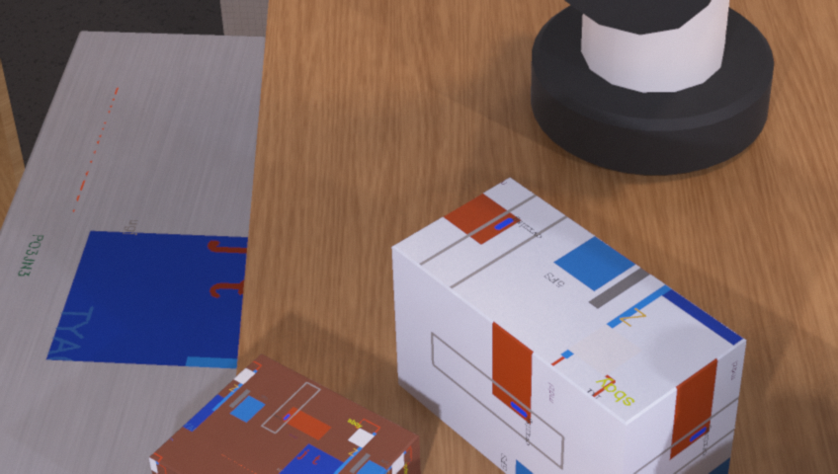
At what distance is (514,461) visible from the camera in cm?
72.1

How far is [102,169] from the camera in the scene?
35.01 inches

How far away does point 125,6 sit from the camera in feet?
8.091

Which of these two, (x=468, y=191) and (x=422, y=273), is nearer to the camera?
(x=422, y=273)

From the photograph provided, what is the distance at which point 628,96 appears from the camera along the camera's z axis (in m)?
0.865

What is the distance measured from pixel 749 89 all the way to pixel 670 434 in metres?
0.253

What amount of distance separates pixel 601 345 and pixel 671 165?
213mm

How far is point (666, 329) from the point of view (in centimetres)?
67.8

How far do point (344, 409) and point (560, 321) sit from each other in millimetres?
102

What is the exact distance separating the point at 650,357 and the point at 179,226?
0.920ft

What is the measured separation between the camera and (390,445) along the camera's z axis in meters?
0.709

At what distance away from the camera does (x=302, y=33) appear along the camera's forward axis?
38.28 inches

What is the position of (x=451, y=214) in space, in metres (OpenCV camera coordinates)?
(0.013, -0.009, 0.731)

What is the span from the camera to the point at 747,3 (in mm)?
983

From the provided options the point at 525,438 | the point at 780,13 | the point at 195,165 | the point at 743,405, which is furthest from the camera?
the point at 780,13

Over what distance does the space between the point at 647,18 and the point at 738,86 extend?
0.076 metres

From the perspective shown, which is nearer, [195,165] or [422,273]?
[422,273]

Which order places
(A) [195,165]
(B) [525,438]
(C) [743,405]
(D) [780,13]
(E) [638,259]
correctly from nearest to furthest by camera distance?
(B) [525,438] → (C) [743,405] → (E) [638,259] → (A) [195,165] → (D) [780,13]

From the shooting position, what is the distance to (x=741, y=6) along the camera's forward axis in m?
0.981

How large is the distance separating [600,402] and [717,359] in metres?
0.050

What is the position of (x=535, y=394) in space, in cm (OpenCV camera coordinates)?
(4.5, 6.0, 68.3)

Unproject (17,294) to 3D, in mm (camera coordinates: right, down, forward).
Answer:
(-185, 27, 822)

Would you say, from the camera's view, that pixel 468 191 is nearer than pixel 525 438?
No
